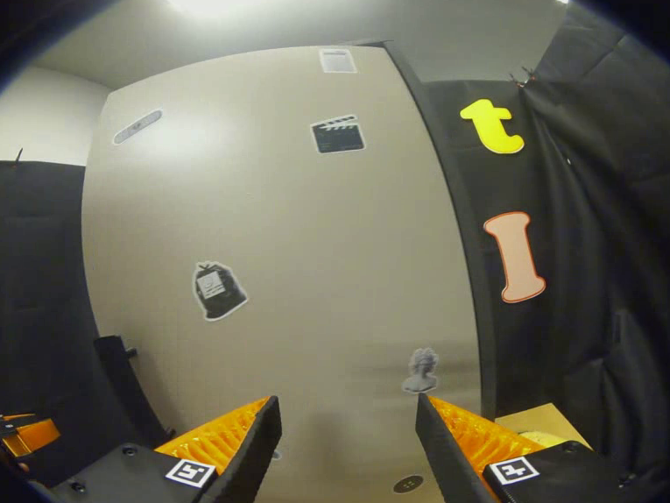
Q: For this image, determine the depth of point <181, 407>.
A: 7.8 inches
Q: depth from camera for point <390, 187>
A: 8.7 inches
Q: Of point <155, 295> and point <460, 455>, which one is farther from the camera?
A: Point <155, 295>
